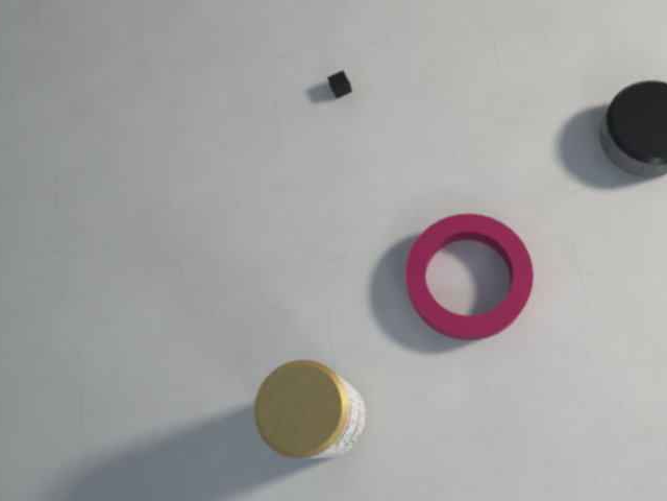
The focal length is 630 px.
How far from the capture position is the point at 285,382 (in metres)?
0.441

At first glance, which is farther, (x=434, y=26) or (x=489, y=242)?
(x=434, y=26)

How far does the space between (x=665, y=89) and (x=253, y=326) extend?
1.417 feet

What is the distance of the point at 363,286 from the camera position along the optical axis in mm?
580

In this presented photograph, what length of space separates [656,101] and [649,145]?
0.045 meters

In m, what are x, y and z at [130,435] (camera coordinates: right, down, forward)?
(-0.178, 0.163, 0.571)

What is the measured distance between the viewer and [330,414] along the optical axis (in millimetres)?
430

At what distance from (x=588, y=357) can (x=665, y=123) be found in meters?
0.219

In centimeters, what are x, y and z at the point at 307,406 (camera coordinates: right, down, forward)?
(-1.7, 10.6, 43.4)

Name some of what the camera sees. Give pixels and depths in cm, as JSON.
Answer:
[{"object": "can", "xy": [651, 128], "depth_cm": 54.7}, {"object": "block", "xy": [340, 84], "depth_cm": 62.8}]

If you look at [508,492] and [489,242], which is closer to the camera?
[508,492]

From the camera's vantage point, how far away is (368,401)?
21.58 inches

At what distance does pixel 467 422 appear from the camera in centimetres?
53.0

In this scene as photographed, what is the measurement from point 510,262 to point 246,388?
0.258m

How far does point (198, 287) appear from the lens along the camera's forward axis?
1.981ft

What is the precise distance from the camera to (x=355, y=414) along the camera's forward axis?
47.3cm

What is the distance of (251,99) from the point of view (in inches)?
25.89

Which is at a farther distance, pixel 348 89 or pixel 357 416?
pixel 348 89
